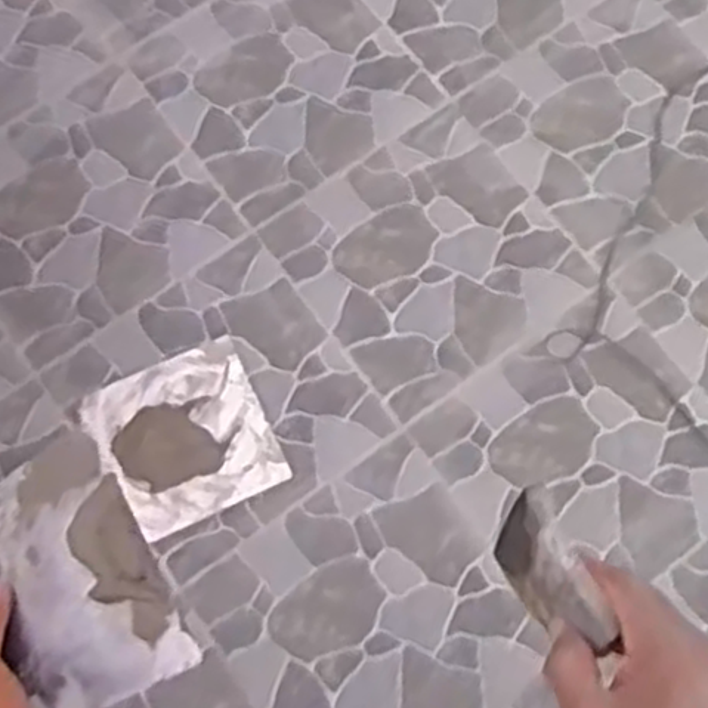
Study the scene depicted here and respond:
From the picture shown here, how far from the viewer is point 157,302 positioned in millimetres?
1566

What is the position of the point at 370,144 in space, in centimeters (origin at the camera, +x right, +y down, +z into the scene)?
(2.7, -33.1, 164.4)

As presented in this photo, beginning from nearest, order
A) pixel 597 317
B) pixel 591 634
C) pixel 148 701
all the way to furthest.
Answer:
pixel 591 634
pixel 148 701
pixel 597 317

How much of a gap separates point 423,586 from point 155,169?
75.2cm

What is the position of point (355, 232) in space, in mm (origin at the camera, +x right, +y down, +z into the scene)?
(3, -187, 1610)

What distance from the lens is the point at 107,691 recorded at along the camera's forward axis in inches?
19.16

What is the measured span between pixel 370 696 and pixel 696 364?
0.674 m

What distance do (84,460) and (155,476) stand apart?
95.0 cm

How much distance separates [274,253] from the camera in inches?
62.93

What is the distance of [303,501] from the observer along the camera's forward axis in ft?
4.867

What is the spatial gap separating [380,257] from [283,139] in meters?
0.248

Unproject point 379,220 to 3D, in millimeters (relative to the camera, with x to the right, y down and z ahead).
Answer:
(40, -206, 1612)

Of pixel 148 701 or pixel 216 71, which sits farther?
pixel 216 71

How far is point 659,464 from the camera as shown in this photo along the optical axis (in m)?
1.497

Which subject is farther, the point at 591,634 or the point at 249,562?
the point at 249,562

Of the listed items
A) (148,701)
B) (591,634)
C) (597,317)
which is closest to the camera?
(591,634)

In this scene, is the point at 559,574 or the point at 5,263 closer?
the point at 559,574

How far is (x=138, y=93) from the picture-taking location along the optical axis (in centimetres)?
166.9

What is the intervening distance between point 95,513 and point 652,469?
1.122 metres

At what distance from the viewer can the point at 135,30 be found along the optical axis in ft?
5.603

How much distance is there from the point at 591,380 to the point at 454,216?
33.2cm

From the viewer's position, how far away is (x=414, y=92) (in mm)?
1672

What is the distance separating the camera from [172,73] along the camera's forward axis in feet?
5.516
